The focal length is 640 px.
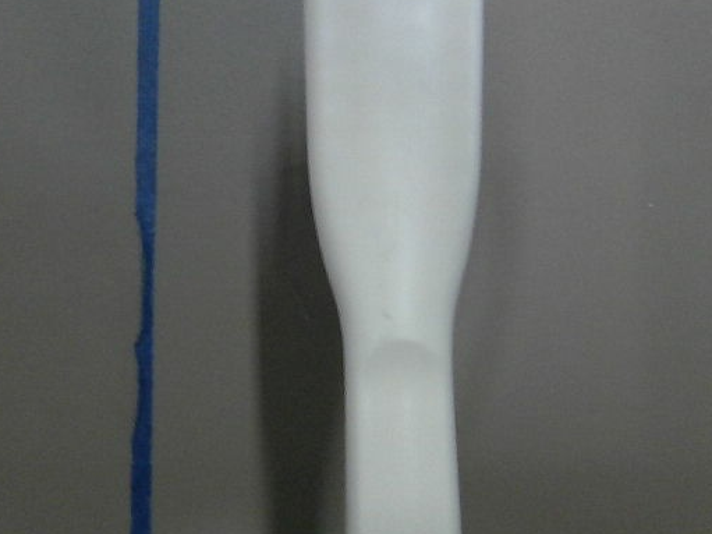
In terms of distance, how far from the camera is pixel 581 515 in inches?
13.22

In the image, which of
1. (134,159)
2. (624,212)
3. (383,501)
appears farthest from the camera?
(624,212)

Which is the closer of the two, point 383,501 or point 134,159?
point 383,501

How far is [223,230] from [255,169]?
0.033 metres

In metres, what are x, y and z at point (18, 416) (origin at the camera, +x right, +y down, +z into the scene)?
(-0.163, 0.072, 0.309)

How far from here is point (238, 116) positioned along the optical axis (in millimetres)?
303

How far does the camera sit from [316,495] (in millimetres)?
324

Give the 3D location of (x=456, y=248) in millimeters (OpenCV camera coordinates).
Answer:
(26, -5, 170)

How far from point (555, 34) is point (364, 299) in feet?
0.691

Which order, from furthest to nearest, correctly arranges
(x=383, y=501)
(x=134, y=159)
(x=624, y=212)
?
(x=624, y=212) > (x=134, y=159) > (x=383, y=501)

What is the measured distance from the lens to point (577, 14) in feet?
1.016

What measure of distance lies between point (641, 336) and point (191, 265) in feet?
0.743

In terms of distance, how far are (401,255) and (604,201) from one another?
194 millimetres

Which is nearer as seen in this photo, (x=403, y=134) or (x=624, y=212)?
(x=403, y=134)

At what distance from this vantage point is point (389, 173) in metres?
0.163

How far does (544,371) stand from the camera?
12.87 inches

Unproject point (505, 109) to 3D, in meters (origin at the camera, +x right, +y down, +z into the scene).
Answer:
(0.072, -0.076, 0.312)

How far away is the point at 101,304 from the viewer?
30.7 centimetres

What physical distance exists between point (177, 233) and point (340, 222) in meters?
0.162

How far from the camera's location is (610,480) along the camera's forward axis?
13.20 inches

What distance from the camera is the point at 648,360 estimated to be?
1.085 feet

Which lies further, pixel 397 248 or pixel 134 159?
pixel 134 159

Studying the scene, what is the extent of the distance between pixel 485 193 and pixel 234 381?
0.503 ft
